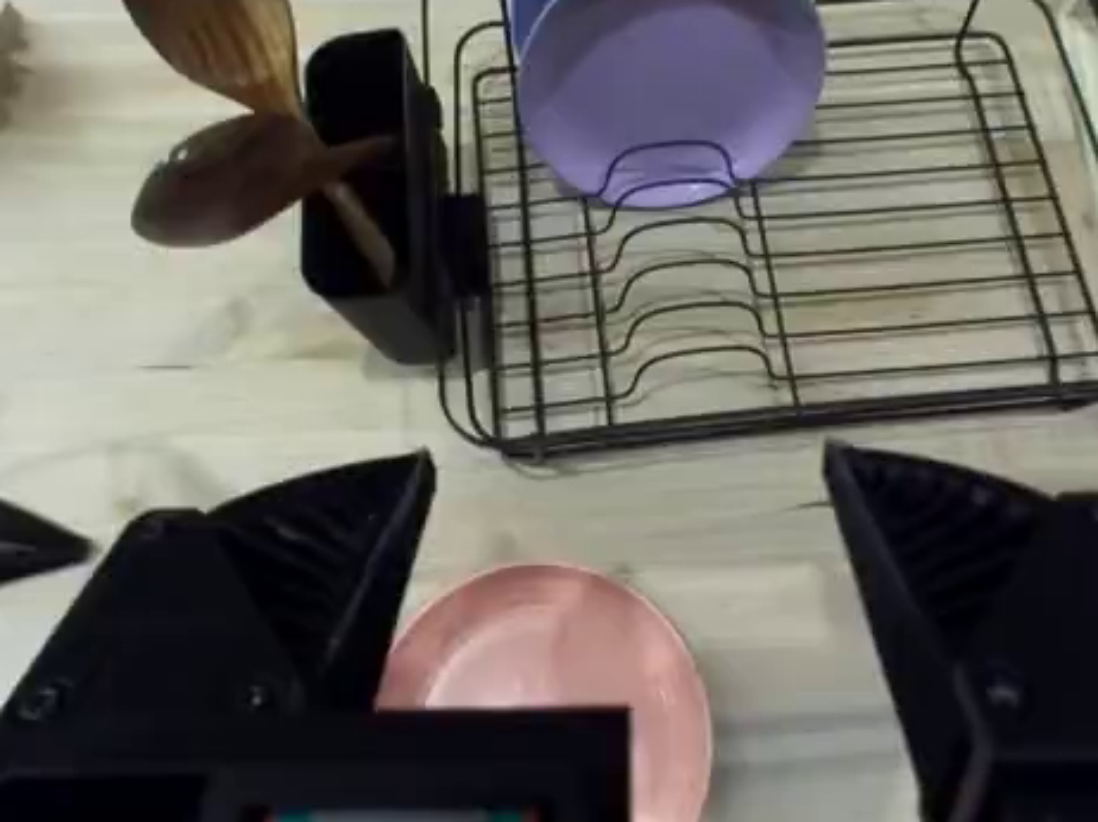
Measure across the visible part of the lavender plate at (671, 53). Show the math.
Real size ≈ 17.4 cm
Opposite edges: (519, 89), (821, 89)
Size in pixels = 821 - 519 = 302 px
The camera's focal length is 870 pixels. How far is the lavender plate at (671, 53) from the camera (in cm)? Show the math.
Depth = focal length * real size / size in pixels = 870 * 17.4 / 302 = 50.1 cm
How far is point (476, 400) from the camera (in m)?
0.516
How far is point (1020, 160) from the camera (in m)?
0.577
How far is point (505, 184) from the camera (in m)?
0.564
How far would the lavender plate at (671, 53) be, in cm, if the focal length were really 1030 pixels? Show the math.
Depth = focal length * real size / size in pixels = 1030 * 17.4 / 302 = 59.3 cm
